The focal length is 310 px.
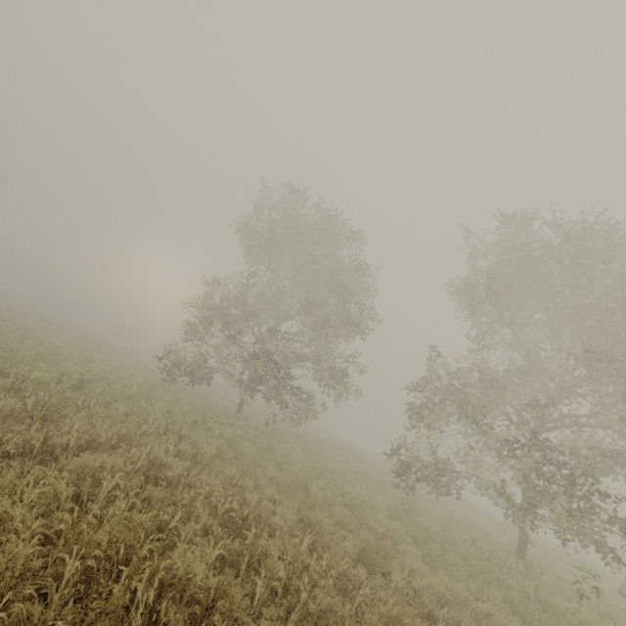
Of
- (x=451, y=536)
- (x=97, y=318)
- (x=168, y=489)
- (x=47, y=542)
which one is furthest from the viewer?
(x=97, y=318)

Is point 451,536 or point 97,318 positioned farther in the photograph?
point 97,318

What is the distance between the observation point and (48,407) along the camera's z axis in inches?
289

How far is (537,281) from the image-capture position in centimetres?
1341

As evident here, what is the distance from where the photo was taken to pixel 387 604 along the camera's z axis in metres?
4.62

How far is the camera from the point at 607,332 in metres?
10.2

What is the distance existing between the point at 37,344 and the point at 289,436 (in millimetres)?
13936

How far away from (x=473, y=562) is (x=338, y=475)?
5852 millimetres

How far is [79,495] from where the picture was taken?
4.97 m

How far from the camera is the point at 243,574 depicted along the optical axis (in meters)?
4.29

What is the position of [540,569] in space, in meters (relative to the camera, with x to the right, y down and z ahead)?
(8.03, 9.06, 11.05)

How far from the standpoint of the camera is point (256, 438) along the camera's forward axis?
13461 mm

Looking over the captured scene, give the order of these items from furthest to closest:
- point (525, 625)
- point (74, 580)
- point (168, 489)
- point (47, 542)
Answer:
point (525, 625), point (168, 489), point (47, 542), point (74, 580)

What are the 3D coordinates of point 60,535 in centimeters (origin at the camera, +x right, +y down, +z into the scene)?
(-322, 283, 398)

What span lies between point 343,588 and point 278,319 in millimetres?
15292

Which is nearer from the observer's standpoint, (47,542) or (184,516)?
(47,542)

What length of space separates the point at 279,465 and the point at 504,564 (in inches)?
333

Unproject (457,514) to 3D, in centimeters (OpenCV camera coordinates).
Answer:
(699, 974, 1517)

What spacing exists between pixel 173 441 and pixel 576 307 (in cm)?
1478

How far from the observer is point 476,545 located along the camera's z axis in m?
10.9

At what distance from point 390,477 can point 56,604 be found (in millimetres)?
19017

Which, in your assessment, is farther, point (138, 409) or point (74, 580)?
point (138, 409)
